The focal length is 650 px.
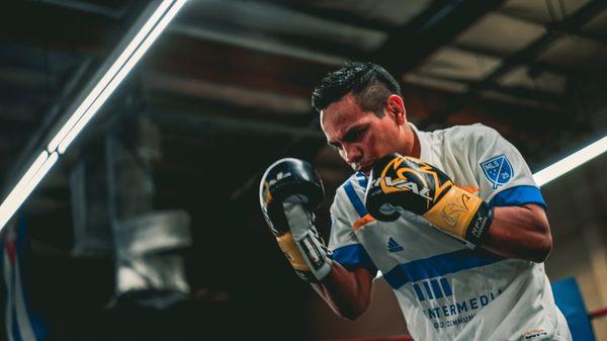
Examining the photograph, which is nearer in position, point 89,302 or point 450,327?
point 450,327

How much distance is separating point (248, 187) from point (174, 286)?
3151 mm

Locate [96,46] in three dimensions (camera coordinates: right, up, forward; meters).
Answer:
(-1.47, 0.88, 4.65)

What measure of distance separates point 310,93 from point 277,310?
4876 mm

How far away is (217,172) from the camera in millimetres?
7473

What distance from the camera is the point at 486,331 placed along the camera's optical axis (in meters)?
1.69

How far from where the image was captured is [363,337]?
350 inches

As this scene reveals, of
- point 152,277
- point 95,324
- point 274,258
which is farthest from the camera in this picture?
point 274,258

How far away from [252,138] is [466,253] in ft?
16.6

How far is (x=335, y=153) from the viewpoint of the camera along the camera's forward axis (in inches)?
295

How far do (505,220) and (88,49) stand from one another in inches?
149

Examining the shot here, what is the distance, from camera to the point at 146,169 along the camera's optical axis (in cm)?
469

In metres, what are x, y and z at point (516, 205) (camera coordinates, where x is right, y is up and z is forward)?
(0.54, -0.09, 1.67)

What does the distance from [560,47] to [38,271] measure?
6.52 metres

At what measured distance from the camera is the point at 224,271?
938cm

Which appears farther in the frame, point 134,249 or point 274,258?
point 274,258

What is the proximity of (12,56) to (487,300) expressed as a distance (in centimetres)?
454

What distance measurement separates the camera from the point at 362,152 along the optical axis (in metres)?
1.87

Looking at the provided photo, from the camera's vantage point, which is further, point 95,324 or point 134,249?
point 95,324

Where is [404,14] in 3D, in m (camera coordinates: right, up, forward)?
(0.81, 1.25, 5.27)

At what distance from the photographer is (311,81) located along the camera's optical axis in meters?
5.75

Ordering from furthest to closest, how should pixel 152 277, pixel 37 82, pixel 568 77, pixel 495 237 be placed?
pixel 568 77 > pixel 37 82 > pixel 152 277 > pixel 495 237

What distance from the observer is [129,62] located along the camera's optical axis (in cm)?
321
